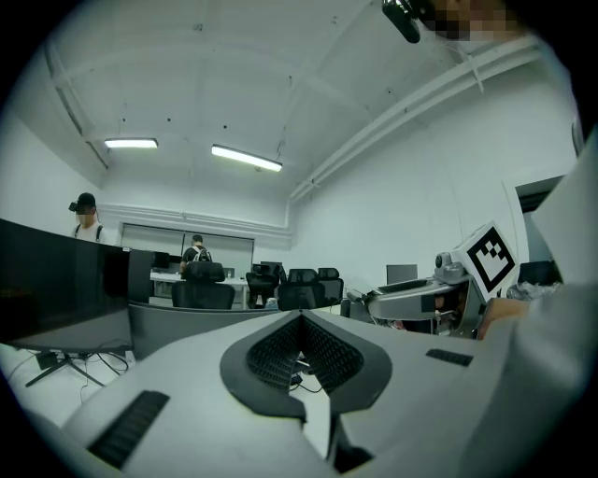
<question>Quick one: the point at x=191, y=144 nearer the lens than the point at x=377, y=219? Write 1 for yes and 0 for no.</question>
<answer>0</answer>
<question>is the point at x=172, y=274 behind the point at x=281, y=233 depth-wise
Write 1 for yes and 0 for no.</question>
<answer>0</answer>
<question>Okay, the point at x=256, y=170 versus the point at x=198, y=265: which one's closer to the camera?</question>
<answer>the point at x=198, y=265</answer>
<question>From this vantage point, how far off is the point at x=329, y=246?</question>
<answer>2.6m</answer>
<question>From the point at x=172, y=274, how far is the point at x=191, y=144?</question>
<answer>2.8m</answer>
